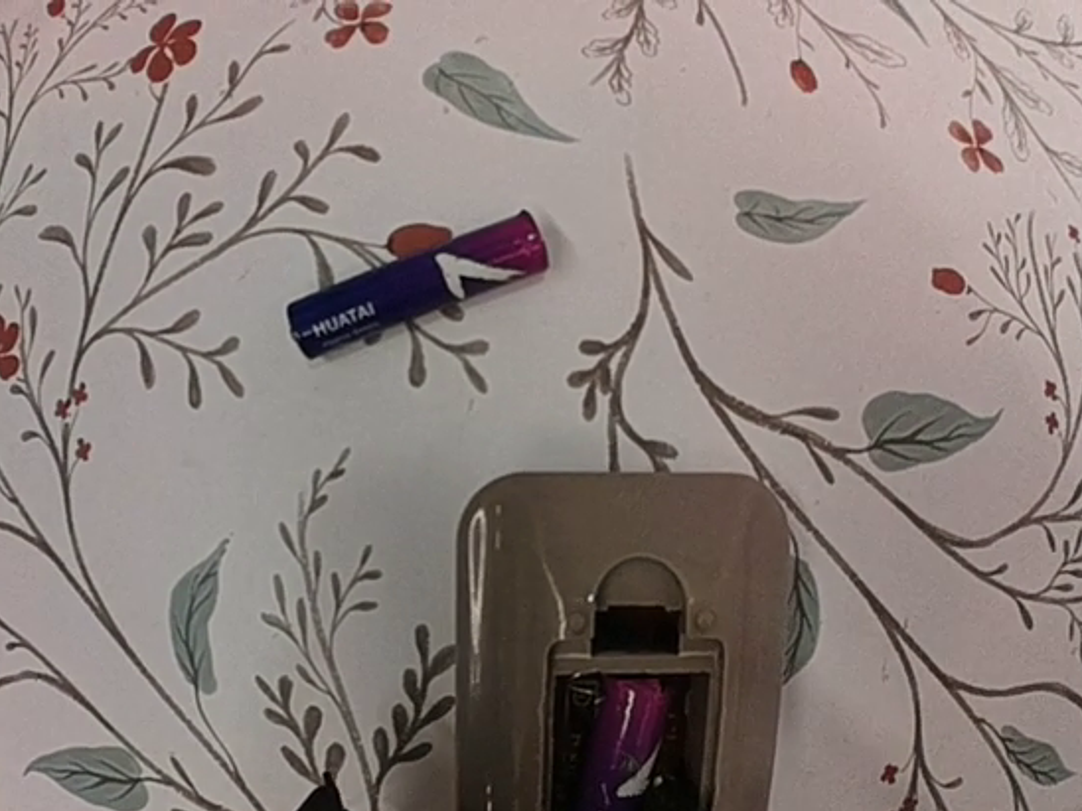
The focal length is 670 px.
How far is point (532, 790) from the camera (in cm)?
8.6
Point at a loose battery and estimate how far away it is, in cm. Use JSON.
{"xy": [417, 285], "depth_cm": 10.3}
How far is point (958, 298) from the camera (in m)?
0.10
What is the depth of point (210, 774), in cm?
11.1
